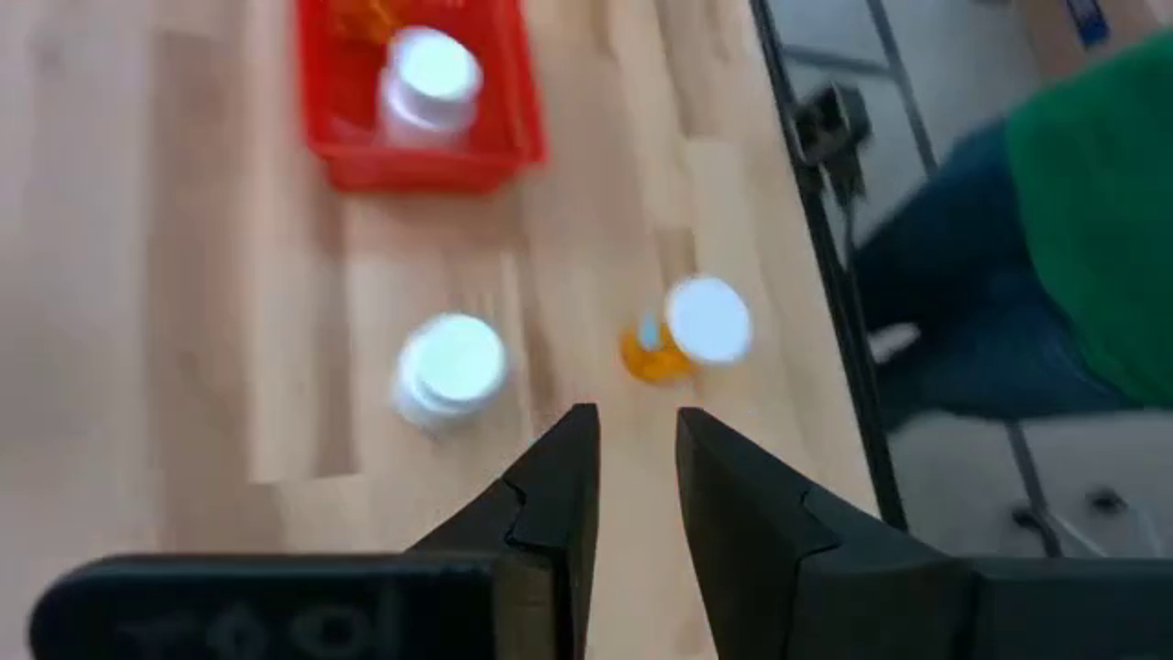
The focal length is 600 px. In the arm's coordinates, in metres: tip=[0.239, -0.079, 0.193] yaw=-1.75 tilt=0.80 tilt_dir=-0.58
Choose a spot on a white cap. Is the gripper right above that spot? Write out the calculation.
White cap: at (706, 312)
Where the gripper would land: (457, 518)
Offset right in the image: about 0.105 m
Offset up in the image: about 0.097 m
Image right, in the arm's axes = (cos(yaw), sin(yaw)) = (cos(-1.75), sin(-1.75)) = (-0.178, -0.984)
Image up, in the arm's axes = (-sin(yaw), cos(yaw)) = (0.984, -0.178)
Move = offset right * image right + offset up * image up = 0.105 * (-0.178, -0.984) + 0.097 * (0.984, -0.178) = (0.077, -0.121) m
Target = tip + move = (0.239, -0.079) + (0.077, -0.121) = (0.316, -0.200) m
Distance to move = sqrt(0.077^2 + (-0.121)^2) = 0.143 m
Lined up (within 0.02 m)? 0.143 >= 0.02, so no
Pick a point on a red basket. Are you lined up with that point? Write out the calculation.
Red basket: at (369, 165)
Where the gripper would land: (457, 518)
Offset right in the image: about -0.062 m
Offset up in the image: about 0.156 m
Image right, in the arm's axes = (cos(yaw), sin(yaw)) = (cos(-1.75), sin(-1.75)) = (-0.178, -0.984)
Image up, in the arm's axes = (-sin(yaw), cos(yaw)) = (0.984, -0.178)
Move = offset right * image right + offset up * image up = -0.062 * (-0.178, -0.984) + 0.156 * (0.984, -0.178) = (0.165, 0.033) m
Target = tip + move = (0.239, -0.079) + (0.165, 0.033) = (0.404, -0.046) m
Distance to move = sqrt(0.165^2 + 0.033^2) = 0.168 m
Lined up (within 0.02 m)? 0.168 >= 0.02, so no
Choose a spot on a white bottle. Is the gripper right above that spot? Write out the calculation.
White bottle: at (429, 79)
Where the gripper would land: (457, 518)
Offset right in the image: about -0.041 m
Offset up in the image: about 0.181 m
Image right, in the arm's axes = (cos(yaw), sin(yaw)) = (cos(-1.75), sin(-1.75)) = (-0.178, -0.984)
Image up, in the arm's axes = (-sin(yaw), cos(yaw)) = (0.984, -0.178)
Move = offset right * image right + offset up * image up = -0.041 * (-0.178, -0.984) + 0.181 * (0.984, -0.178) = (0.185, 0.008) m
Target = tip + move = (0.239, -0.079) + (0.185, 0.008) = (0.424, -0.071) m
Distance to move = sqrt(0.185^2 + 0.008^2) = 0.185 m
Lined up (within 0.02 m)? 0.185 >= 0.02, so no
